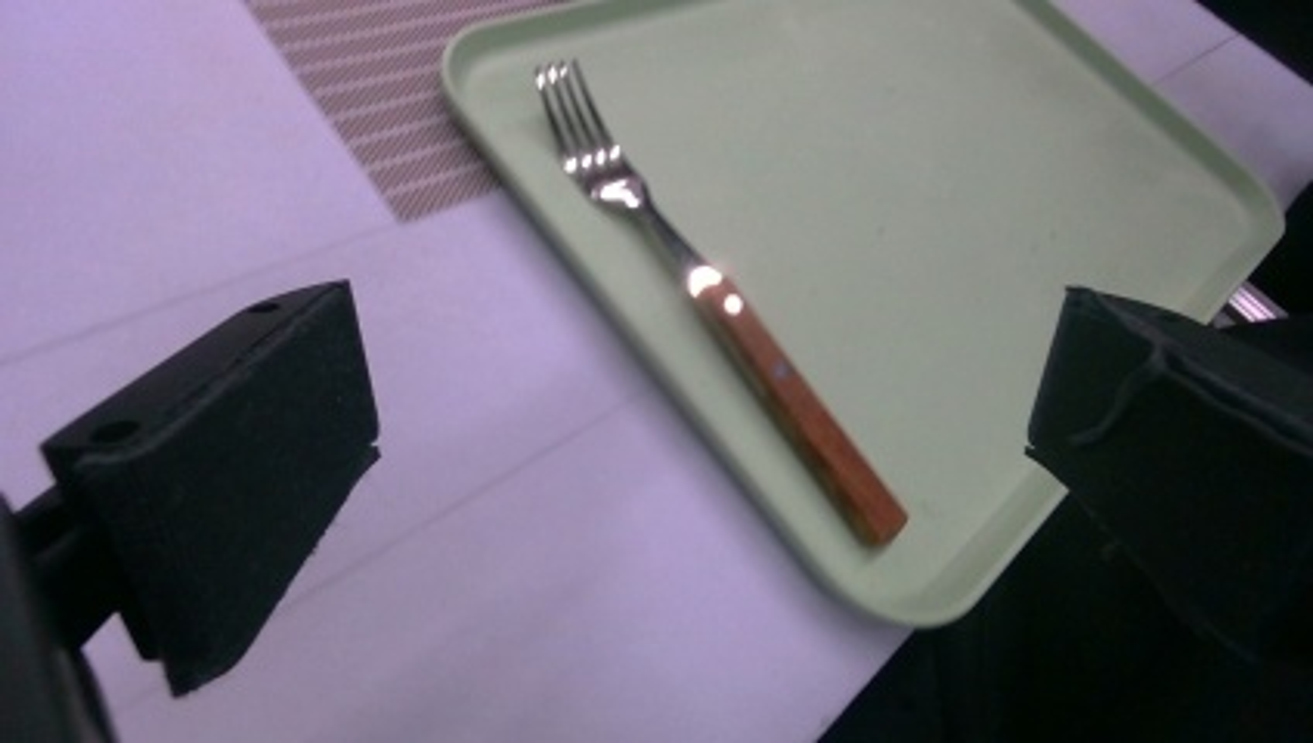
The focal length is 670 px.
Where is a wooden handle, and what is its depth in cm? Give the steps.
Pixel: (871, 512)
Endpoints: (692, 272), (891, 537)
Apparent size = sqrt((891 - 692)**2 + (537 - 272)**2) = 331 px
Actual size ~ 10.8 cm
Distance from the camera = focal length * actual size / apparent size = 670 * 10.8 / 331 = 21.9 cm
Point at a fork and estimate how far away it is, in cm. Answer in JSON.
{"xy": [596, 162], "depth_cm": 25.4}
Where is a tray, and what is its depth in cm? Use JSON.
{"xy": [908, 156], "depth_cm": 31.2}
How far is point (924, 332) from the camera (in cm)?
26.0
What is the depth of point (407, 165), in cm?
23.3
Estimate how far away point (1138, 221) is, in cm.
33.9
